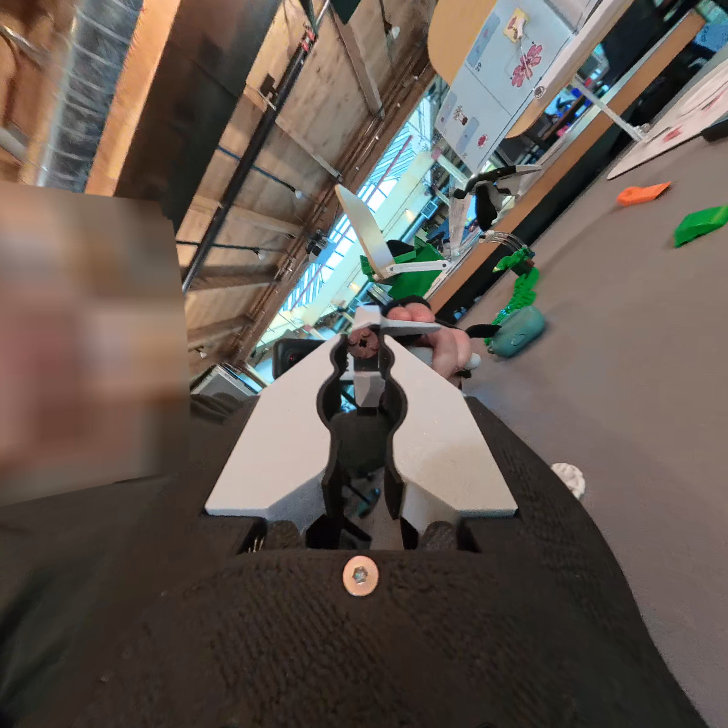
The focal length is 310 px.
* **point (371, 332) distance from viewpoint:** 15.4 cm
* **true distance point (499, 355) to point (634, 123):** 66.9 cm
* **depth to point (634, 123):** 60.4 cm
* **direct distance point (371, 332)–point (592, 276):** 26.9 cm
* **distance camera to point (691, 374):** 14.5 cm
